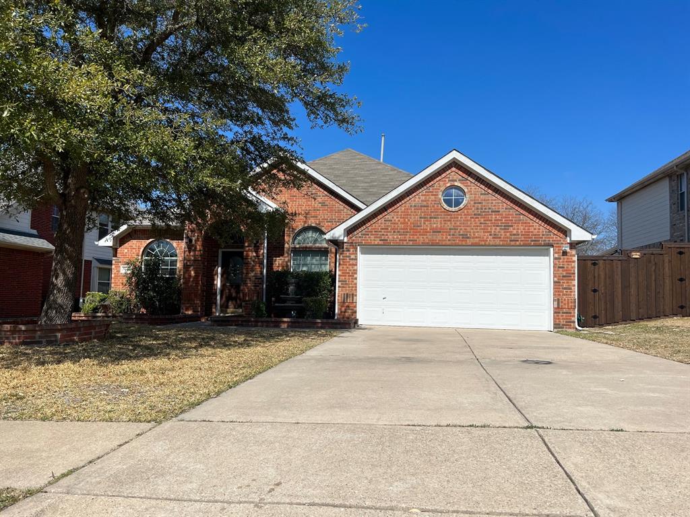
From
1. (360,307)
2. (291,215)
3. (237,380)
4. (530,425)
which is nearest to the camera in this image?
(530,425)

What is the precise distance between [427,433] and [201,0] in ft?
25.4

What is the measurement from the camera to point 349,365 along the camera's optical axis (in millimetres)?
7414

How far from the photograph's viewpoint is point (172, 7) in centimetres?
902

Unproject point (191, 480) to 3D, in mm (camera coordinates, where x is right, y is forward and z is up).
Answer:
(-961, 3166, -1386)

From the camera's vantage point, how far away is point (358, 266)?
14.6 m

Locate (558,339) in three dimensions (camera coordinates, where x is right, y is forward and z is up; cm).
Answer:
(479, 1140, -182)

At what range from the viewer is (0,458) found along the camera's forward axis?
3545mm

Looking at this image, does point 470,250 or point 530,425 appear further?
point 470,250

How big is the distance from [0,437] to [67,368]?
115 inches

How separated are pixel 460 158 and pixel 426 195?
4.50ft

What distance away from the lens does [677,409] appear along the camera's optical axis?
15.8 feet

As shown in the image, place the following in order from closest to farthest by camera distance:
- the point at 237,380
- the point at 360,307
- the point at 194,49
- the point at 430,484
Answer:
the point at 430,484 < the point at 237,380 < the point at 194,49 < the point at 360,307

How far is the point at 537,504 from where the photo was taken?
2.81 m

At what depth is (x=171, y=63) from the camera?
9.83 meters

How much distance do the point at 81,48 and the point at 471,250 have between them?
10.4m

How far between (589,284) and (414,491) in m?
13.6

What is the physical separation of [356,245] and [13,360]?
909cm

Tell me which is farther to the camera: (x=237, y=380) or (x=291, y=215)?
(x=291, y=215)

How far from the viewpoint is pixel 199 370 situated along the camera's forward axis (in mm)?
6828

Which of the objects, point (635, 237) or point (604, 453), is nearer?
point (604, 453)

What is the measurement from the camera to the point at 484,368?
23.4 feet

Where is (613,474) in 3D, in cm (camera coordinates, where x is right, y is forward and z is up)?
(171, 322, -137)
